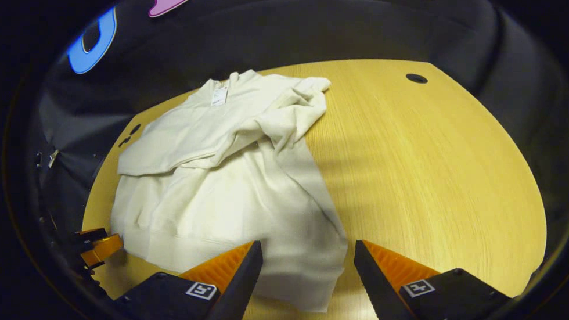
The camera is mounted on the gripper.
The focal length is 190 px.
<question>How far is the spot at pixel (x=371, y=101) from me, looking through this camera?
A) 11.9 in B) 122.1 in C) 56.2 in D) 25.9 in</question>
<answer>A</answer>
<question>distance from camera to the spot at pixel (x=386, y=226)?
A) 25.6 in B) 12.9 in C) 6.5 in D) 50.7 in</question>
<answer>C</answer>
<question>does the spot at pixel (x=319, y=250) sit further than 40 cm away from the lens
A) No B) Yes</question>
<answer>A</answer>
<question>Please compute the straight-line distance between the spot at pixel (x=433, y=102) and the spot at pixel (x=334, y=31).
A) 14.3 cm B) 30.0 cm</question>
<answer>B</answer>
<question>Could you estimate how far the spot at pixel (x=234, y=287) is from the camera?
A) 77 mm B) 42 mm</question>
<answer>A</answer>
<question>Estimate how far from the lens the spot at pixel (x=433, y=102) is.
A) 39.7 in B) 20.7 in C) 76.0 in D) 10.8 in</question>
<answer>D</answer>
